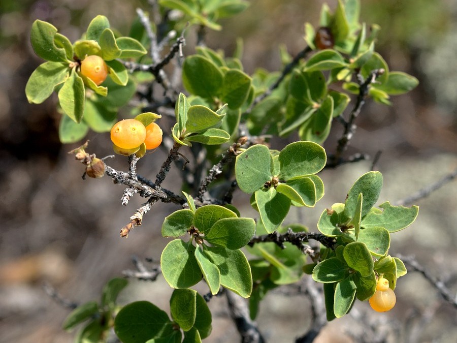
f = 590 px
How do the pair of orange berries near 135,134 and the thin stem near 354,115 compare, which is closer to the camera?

The pair of orange berries

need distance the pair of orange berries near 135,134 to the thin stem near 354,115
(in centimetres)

8.9 cm

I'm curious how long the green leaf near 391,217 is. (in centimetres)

1.6 cm

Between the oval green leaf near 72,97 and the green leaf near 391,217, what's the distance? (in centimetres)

10.2 cm

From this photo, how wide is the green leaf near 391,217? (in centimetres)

0.9 cm

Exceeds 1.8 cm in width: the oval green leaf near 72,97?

No

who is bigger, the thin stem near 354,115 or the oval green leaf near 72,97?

The thin stem

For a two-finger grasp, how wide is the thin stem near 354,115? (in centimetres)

0.3 cm

